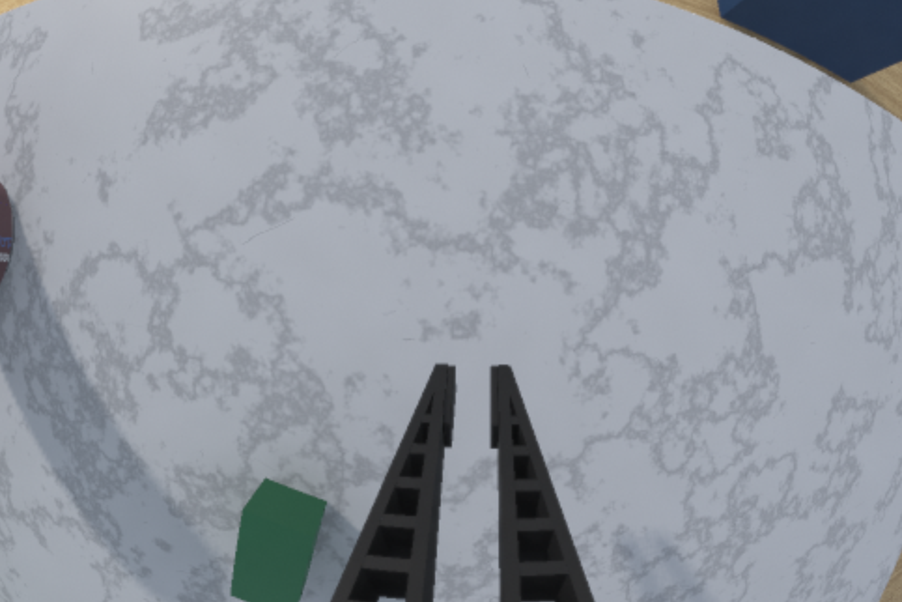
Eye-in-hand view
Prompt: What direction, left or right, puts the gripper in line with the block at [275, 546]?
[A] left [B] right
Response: A

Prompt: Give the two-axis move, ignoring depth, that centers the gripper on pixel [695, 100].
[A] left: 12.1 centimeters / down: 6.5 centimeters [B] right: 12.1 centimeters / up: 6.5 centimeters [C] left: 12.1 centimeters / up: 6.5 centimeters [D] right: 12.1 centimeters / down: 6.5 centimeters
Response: B

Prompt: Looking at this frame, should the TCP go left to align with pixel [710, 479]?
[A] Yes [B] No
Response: B

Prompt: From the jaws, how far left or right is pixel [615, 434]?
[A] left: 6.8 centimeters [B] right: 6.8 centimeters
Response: B

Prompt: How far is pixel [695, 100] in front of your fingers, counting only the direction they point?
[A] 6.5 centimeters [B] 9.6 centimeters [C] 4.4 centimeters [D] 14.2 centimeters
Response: D

